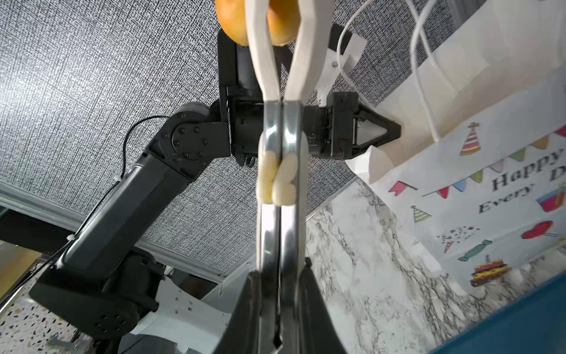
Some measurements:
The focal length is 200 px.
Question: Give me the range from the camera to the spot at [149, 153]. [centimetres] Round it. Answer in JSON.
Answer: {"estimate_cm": 20}

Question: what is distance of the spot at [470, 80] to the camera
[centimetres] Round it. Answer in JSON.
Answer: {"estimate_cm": 20}

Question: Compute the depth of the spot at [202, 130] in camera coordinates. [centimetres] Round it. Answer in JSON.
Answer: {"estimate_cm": 20}

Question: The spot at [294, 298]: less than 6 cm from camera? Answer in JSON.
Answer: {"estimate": false}

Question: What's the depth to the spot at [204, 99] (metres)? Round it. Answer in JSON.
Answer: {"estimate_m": 0.46}

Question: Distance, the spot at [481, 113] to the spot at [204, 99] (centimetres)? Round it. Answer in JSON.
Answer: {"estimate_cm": 46}

